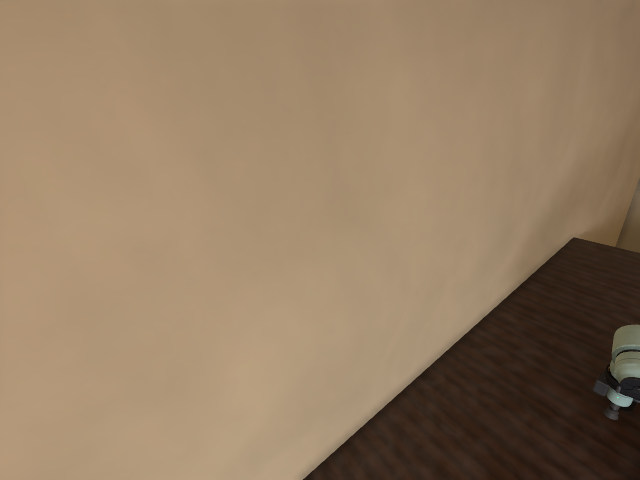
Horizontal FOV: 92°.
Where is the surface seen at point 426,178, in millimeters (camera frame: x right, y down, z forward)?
(219, -126, 633)

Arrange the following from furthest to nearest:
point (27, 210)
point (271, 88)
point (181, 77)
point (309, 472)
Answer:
point (309, 472) → point (271, 88) → point (181, 77) → point (27, 210)

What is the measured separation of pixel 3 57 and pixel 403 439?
3.010ft

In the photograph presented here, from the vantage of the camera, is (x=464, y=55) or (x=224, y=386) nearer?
(x=224, y=386)

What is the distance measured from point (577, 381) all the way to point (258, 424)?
0.835 metres

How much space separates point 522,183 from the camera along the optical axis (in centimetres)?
92.4

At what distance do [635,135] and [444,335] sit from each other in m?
1.628

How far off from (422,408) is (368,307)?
374 millimetres

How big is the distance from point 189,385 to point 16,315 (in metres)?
0.224

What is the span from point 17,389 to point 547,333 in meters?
1.223

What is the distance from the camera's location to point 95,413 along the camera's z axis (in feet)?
1.236

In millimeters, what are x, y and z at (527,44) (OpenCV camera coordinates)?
(478, -450, 711)

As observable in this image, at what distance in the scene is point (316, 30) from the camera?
0.399 m

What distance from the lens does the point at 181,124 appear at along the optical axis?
33.9 centimetres

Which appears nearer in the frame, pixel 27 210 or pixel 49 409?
pixel 27 210

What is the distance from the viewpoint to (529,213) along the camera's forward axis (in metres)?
1.029

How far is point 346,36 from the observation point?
1.402 feet

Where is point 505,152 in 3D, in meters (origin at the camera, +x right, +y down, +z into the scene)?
(0.482, -0.227, 0.803)

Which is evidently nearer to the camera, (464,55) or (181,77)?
(181,77)

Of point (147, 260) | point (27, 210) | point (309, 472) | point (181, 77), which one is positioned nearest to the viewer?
point (27, 210)

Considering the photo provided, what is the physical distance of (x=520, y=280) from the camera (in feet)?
3.869

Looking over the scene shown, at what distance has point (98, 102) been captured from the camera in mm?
292

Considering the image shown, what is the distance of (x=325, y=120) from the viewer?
1.469ft
